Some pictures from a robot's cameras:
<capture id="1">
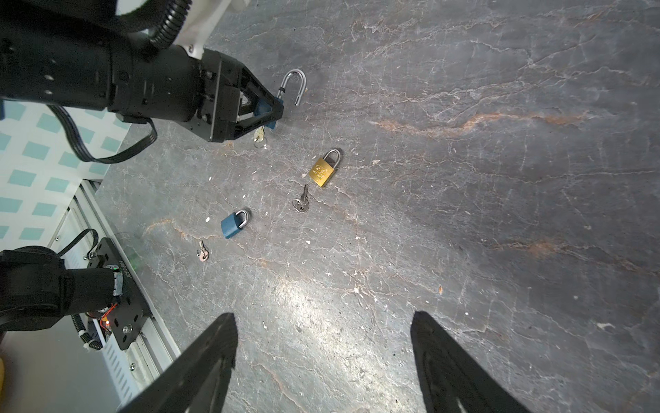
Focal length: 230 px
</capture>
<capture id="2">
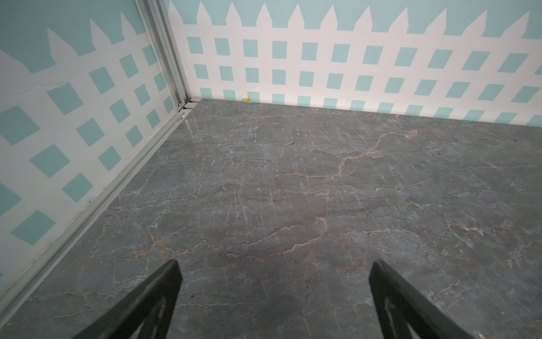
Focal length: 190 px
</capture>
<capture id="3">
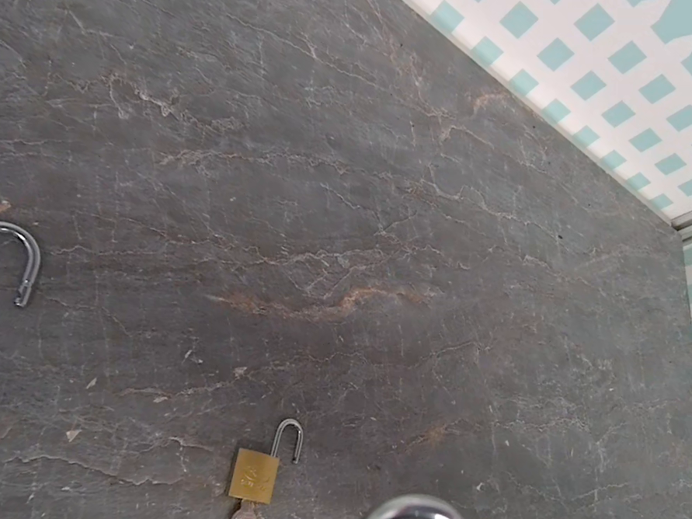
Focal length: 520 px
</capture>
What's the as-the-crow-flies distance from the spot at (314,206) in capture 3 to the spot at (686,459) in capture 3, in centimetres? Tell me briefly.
roughly 50.7 cm
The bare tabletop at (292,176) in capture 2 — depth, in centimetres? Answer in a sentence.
I'd estimate 27.1 cm.
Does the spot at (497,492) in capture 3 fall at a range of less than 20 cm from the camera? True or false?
False.
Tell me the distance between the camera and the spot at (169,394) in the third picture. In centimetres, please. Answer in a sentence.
The depth is 29.2 cm.
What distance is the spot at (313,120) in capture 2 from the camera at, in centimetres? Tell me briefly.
37.0 cm.
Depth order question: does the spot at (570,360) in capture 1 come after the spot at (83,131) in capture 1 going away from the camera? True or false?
False.
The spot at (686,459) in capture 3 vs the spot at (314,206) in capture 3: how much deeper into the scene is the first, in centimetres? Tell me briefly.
Around 15.6 cm deeper.
